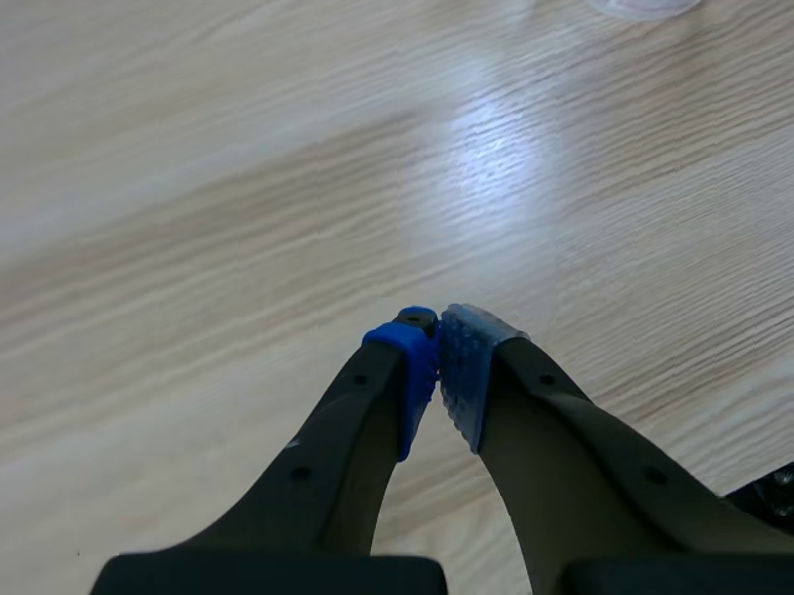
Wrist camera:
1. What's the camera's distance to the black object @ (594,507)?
Roughly 7.0 centimetres
